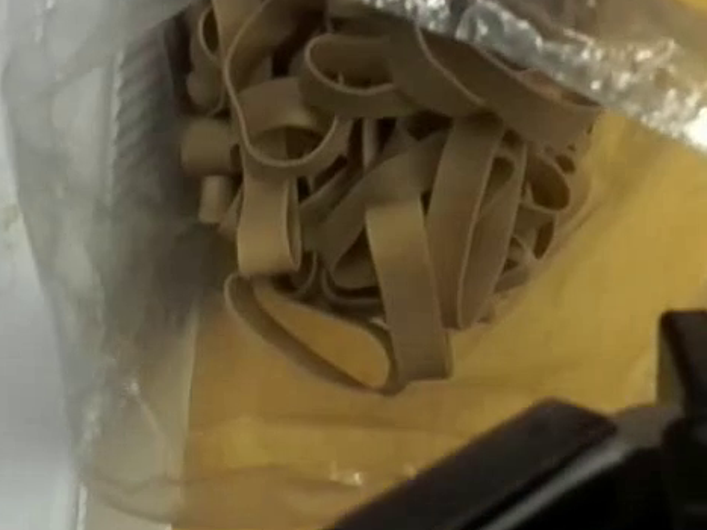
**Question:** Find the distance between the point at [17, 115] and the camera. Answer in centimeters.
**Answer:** Around 27.8 cm.

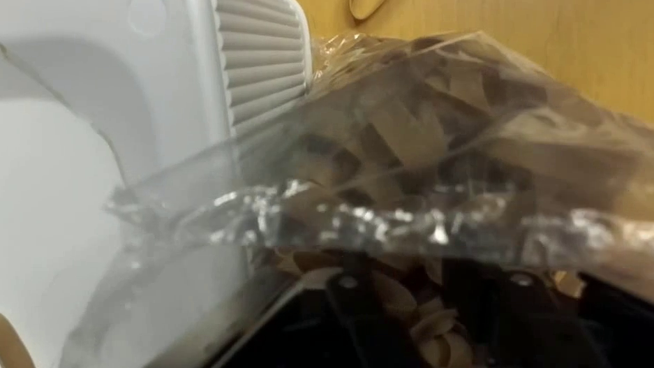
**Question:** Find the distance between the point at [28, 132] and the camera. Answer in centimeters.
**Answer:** Around 18.3 cm.

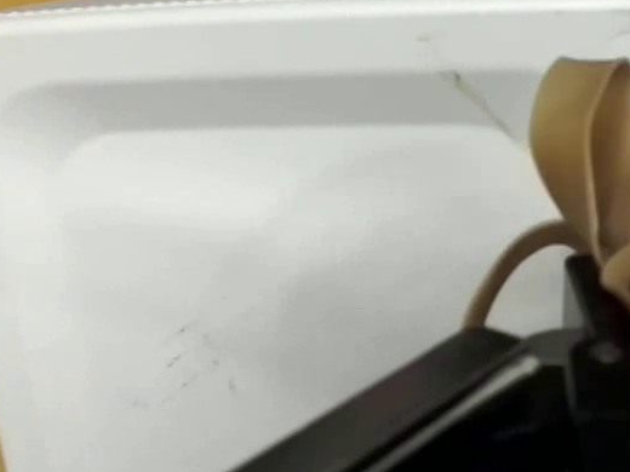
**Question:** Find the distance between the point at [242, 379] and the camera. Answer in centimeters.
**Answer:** Around 34.5 cm.

